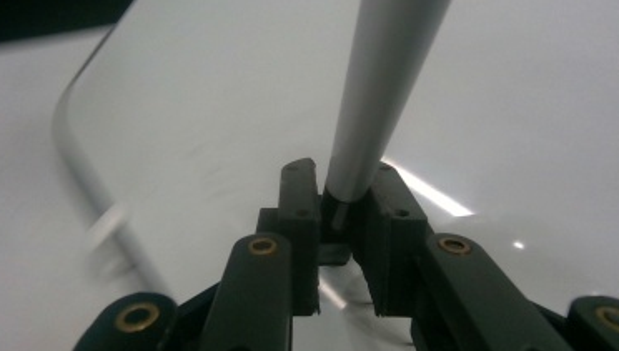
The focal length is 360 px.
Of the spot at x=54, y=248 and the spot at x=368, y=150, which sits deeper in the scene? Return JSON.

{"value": "spot at x=54, y=248"}

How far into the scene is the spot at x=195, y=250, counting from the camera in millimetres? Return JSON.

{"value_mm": 148}

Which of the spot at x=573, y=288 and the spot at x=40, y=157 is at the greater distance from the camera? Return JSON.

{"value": "spot at x=40, y=157"}

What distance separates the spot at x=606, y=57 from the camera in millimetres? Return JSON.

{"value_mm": 104}

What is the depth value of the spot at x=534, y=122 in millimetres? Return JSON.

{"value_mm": 107}

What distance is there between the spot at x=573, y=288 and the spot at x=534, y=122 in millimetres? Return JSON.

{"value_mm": 47}

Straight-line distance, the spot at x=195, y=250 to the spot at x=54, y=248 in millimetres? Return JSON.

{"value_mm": 105}

